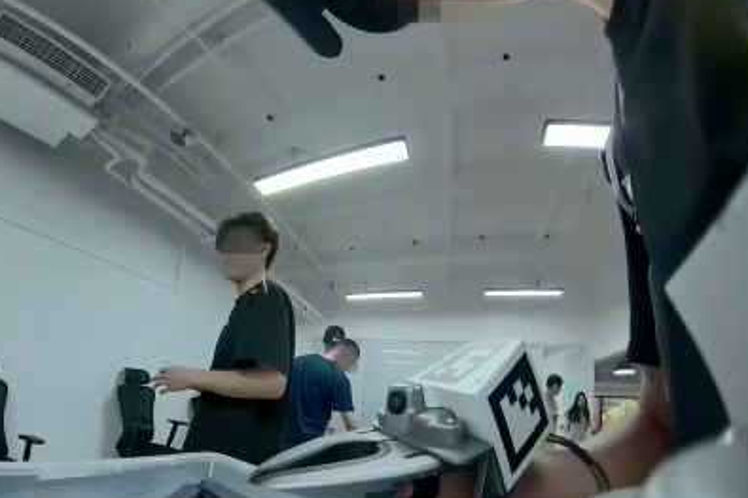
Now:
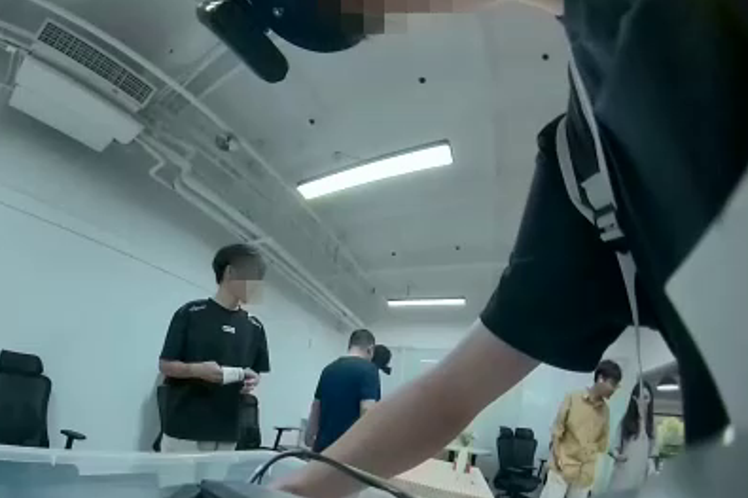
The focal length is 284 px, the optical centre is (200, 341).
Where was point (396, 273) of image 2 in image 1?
[355, 267]
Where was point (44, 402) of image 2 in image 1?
[1, 407]
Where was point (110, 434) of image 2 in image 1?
[71, 438]
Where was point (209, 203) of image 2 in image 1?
[166, 199]
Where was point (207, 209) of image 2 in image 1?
[164, 205]
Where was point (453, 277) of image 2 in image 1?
[411, 270]
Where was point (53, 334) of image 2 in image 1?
[8, 336]
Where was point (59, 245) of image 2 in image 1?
[12, 243]
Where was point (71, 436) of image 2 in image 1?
[29, 441]
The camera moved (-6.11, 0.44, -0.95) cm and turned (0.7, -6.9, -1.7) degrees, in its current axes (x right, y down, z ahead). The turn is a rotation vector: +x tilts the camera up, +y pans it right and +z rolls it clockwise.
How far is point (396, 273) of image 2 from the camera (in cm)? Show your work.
Match in image 1: (355, 267)
Lens distortion: too large to triangulate
Depth by eye ≈ 460.9 cm
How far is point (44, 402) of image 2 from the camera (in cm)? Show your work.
Match in image 1: (1, 407)
Lens distortion: too large to triangulate
Depth by eye ≈ 191.5 cm
